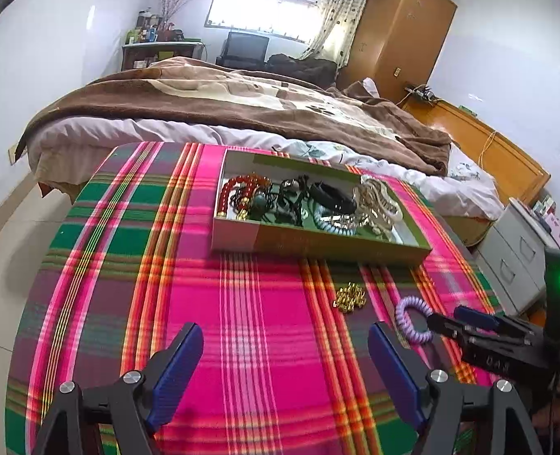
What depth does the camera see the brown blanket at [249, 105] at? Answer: approx. 796 millimeters
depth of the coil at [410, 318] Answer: approx. 213 millimeters
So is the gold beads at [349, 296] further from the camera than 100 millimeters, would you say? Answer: yes
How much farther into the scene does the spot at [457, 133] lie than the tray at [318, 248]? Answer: approx. 1161 millimeters
